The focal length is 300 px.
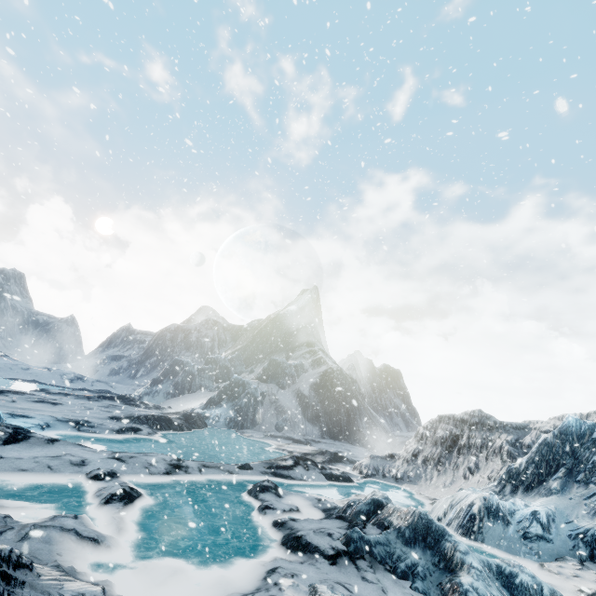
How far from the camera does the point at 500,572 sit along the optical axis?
21.1 feet

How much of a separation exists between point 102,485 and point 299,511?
5.94 m

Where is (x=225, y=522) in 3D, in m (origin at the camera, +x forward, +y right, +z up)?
(8.50, -2.06, -6.41)

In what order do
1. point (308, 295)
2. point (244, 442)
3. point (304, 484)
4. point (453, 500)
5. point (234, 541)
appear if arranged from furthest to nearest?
point (308, 295) → point (244, 442) → point (304, 484) → point (453, 500) → point (234, 541)

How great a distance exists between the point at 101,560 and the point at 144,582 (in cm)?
110

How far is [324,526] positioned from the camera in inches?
311

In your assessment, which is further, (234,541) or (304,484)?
(304,484)

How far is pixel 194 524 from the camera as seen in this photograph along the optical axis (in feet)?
26.0

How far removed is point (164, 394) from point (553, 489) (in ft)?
140

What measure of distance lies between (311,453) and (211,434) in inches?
416

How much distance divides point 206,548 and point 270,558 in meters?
1.56

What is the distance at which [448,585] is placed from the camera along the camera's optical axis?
5957mm

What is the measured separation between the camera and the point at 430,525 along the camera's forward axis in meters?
7.29

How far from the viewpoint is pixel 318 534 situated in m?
7.19

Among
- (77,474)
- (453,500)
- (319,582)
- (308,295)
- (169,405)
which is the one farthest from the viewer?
(308,295)

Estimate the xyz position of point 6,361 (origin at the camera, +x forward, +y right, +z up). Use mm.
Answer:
(52219, -50995, -11178)

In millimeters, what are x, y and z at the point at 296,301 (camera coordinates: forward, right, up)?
(78000, -366, -853)

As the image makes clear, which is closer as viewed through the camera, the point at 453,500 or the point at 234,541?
the point at 234,541

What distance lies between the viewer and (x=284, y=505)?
9.75 meters

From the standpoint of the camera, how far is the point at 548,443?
1449 centimetres

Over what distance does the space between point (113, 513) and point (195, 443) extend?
48.4 feet

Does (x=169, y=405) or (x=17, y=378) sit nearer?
(x=169, y=405)

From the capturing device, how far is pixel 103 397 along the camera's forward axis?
30828 mm
